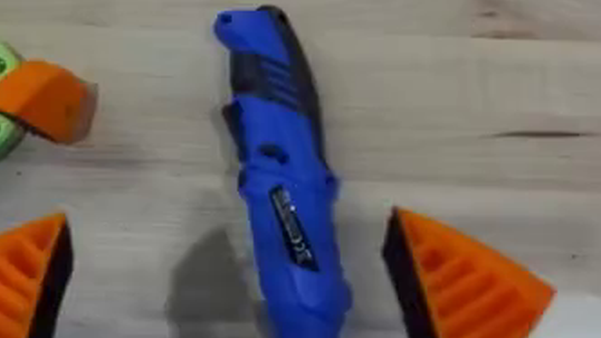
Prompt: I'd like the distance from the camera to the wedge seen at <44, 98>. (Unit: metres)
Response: about 0.340 m

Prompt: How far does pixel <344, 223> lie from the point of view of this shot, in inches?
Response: about 15.8 in

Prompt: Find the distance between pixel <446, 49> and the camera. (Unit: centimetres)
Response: about 42.0 cm

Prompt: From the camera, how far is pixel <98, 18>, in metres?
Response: about 0.412 m

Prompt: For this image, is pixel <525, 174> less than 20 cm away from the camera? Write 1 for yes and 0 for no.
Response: 0

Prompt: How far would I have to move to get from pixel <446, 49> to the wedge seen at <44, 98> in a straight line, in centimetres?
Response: about 23.9 cm

